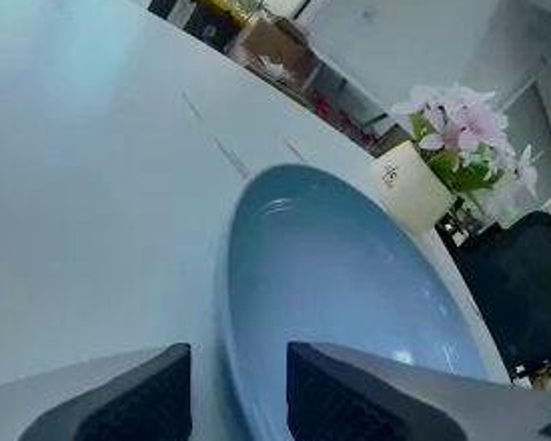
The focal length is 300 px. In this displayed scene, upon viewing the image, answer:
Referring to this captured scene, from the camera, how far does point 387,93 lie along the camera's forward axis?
2.528 meters

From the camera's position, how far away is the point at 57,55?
6.22 inches

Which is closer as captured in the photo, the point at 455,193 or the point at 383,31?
the point at 455,193

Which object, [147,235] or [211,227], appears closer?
[147,235]

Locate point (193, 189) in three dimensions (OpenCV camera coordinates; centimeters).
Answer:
(-4.9, -1.8, 17.5)

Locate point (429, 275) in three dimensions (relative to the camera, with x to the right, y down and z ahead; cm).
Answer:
(11.8, 4.3, 22.3)

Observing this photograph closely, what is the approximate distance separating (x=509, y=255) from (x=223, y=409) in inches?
42.45

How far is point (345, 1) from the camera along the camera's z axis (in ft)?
6.216

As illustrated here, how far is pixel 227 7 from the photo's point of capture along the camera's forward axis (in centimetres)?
175.5

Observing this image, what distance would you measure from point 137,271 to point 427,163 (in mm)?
386

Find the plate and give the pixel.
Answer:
(349, 285)

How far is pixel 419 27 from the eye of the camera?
2.101m

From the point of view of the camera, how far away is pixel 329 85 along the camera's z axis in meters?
2.026

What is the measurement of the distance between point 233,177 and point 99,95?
0.108m

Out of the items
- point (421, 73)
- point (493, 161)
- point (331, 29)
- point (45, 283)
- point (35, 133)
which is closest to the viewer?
point (45, 283)

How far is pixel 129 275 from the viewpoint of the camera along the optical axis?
0.117 meters

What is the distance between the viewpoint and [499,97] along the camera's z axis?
2728 mm

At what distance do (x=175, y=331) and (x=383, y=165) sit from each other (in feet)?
1.312
